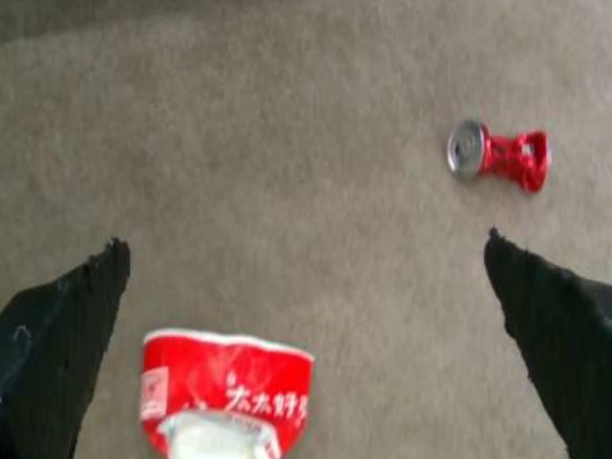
which of point (319, 184) and the flattened red-and-white packet at (224, 416) does the camera see from farther away
Return JSON.
Answer: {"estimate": "point (319, 184)"}
How much farther than point (195, 343) is point (409, 222) from the camera, in centimetres? Return JSON.
Answer: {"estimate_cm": 11.5}
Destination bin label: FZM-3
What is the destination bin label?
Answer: The destination bin label is FZM-3.
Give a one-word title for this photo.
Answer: Litter
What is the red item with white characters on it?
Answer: It looks like a piece of red and white packaging, possibly a crumpled paper cup or tub.
Pick the farther one: point (248, 210) or point (559, 131). Return JSON.
Answer: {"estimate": "point (559, 131)"}
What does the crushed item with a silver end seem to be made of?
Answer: It seems to be made of thin metal.
